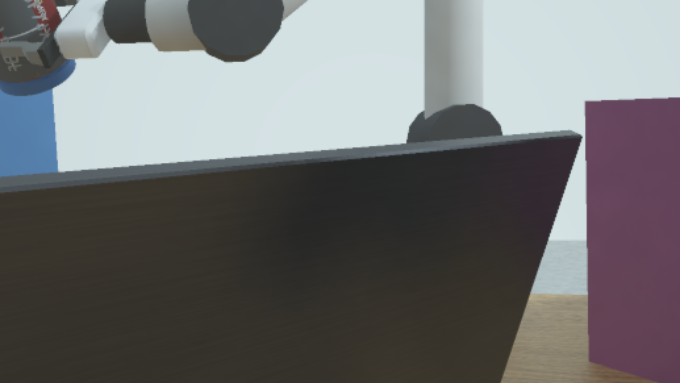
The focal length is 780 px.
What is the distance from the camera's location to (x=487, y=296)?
0.371m

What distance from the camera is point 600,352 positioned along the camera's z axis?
2.121 feet

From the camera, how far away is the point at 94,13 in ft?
2.293

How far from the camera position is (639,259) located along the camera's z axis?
1.983 feet

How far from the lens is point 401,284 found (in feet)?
1.048

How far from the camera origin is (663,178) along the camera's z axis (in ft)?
1.901

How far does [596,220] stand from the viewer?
2.090ft

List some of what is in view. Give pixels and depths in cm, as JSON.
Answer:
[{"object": "jar", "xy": [8, 15], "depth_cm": 69.2}]
